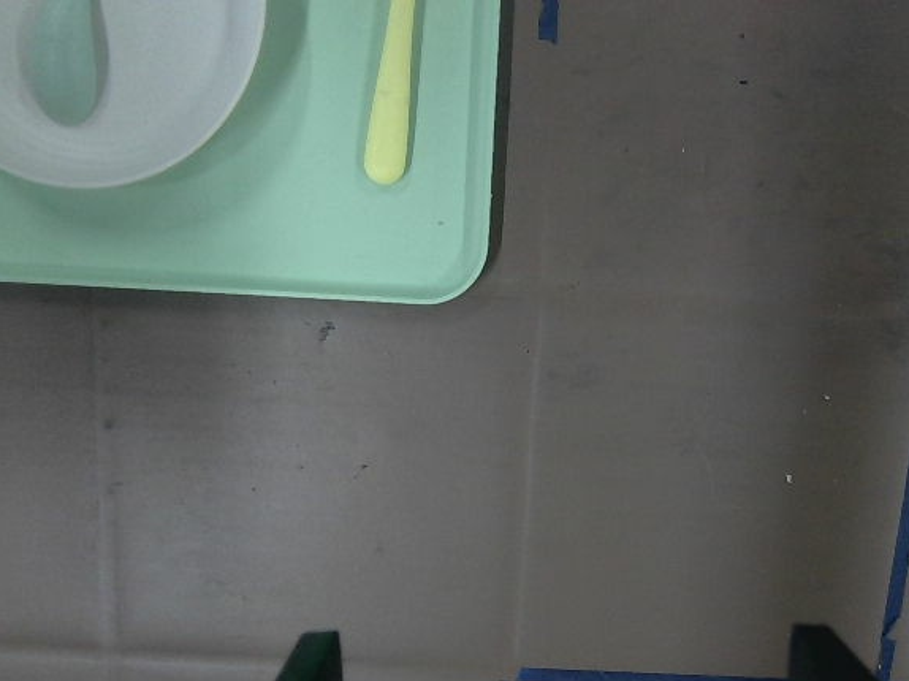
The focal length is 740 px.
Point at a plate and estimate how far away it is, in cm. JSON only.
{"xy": [181, 56], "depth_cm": 38.6}
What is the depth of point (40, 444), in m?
0.42
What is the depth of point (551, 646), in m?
0.45
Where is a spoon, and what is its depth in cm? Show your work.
Position in the image: (65, 40)
Endpoints: (24, 62), (105, 62)
Span in the image = 105 − 24 = 81 px
Actual span ≈ 4.3 cm
Depth = focal length × actual span / span in the image = 740 × 4.3 / 81 = 39.3 cm
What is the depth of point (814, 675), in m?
0.13
